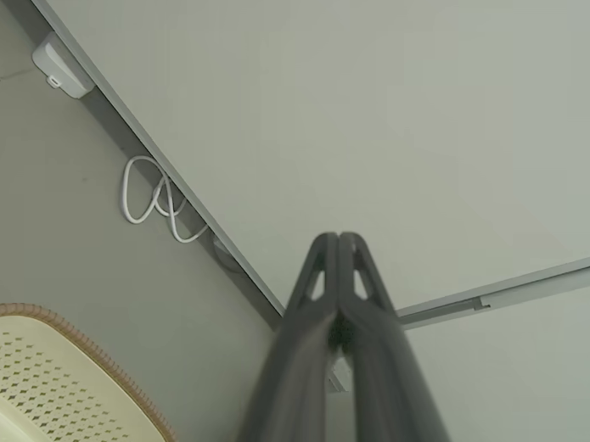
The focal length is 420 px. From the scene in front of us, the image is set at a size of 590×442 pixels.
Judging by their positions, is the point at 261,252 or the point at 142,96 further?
the point at 261,252

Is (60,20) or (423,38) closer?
(423,38)

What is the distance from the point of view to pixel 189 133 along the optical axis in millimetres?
734

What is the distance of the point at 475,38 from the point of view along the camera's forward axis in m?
0.568

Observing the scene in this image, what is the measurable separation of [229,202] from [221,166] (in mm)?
76

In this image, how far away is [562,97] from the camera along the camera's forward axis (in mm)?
591

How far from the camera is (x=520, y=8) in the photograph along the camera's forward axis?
1.754 feet

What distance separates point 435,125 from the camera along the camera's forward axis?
0.652 m

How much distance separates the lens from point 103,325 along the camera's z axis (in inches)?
25.50

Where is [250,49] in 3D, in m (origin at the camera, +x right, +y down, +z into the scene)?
(-0.064, -0.259, 0.634)

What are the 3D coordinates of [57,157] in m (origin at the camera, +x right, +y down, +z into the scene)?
(-0.359, -0.097, 0.674)

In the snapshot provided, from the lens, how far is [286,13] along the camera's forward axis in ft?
1.958

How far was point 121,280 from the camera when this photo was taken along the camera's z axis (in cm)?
70.2

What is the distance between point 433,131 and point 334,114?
0.166m

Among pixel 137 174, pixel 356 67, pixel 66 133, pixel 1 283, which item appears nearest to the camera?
pixel 1 283

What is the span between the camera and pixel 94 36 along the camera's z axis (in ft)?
2.178

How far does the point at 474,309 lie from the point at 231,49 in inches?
28.09

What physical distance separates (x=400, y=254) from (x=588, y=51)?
470mm

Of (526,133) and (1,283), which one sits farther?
(526,133)

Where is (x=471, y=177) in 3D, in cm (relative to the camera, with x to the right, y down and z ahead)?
(31.1, -7.6, 69.5)

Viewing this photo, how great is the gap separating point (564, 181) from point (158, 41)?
708mm

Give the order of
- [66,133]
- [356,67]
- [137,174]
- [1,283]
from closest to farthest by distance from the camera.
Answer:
[1,283] < [356,67] < [66,133] < [137,174]

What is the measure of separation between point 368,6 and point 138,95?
0.395m
